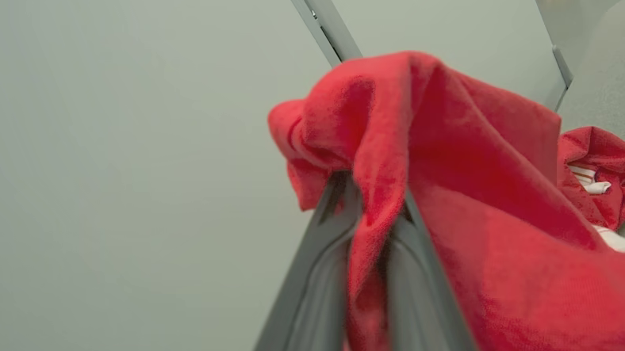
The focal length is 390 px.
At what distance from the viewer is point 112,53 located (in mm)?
464

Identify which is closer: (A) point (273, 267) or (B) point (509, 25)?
(A) point (273, 267)

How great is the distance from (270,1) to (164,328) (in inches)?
19.34

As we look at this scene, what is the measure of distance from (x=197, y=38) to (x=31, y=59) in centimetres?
19.1

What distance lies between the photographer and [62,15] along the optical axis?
43.3 cm

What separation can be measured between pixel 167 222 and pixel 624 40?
3.414 feet

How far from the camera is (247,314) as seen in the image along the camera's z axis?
56.7 centimetres

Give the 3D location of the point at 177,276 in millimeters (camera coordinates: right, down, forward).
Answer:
(-167, 125, 512)

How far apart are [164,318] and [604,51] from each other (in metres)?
1.04

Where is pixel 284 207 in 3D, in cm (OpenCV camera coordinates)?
(-4.1, 4.8, 61.1)

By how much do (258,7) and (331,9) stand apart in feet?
0.53

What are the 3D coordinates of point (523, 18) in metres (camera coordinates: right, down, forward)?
(0.715, -0.534, 1.194)

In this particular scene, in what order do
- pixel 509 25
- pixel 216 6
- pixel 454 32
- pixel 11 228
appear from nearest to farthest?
1. pixel 11 228
2. pixel 216 6
3. pixel 454 32
4. pixel 509 25

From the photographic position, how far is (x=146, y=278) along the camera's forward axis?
49.0cm

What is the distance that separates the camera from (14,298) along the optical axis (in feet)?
1.34

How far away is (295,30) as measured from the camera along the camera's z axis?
0.64 meters

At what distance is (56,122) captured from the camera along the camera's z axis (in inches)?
16.97

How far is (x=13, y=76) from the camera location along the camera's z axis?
408 millimetres

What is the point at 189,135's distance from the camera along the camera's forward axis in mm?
523

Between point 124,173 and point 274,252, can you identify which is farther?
point 274,252

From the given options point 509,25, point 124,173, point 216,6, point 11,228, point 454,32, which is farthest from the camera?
point 509,25

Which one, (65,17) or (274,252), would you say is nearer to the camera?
(65,17)

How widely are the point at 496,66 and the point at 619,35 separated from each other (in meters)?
0.31
